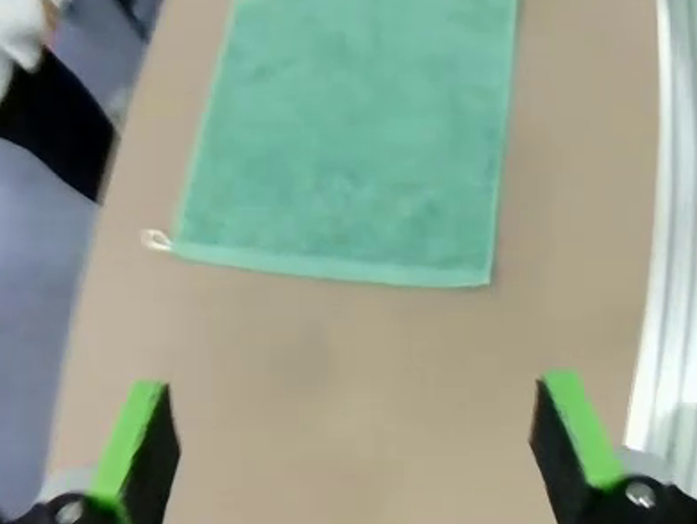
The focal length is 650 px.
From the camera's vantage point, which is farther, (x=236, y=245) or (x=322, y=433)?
(x=236, y=245)

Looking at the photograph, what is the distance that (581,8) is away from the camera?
2.057 ft

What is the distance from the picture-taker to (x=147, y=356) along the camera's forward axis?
67.2 centimetres

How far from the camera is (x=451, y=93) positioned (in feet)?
2.116

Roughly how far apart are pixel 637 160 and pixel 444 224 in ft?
0.665

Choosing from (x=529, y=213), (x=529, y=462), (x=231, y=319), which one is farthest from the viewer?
(x=231, y=319)

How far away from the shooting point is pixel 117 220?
2.343ft

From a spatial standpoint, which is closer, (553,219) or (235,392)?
(553,219)

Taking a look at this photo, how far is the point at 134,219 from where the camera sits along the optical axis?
70.8cm

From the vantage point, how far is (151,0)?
71.58 inches

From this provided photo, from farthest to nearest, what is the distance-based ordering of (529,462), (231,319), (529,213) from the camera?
(231,319), (529,213), (529,462)

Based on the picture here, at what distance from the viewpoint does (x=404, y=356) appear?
1.993 ft

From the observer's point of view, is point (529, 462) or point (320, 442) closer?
point (529, 462)

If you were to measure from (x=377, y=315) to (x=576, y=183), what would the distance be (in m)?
0.231

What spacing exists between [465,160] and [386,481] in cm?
32.1

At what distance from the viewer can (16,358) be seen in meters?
1.779

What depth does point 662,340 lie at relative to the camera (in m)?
0.678

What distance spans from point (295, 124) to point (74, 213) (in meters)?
1.360

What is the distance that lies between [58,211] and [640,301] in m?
1.718

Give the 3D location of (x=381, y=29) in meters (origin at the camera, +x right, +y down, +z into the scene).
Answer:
(0.036, -0.254, 0.678)

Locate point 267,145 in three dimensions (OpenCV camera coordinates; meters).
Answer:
(-0.087, -0.124, 0.683)

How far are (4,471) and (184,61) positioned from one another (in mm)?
1588

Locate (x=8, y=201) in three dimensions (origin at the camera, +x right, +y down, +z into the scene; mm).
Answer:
(-1097, -180, 1885)
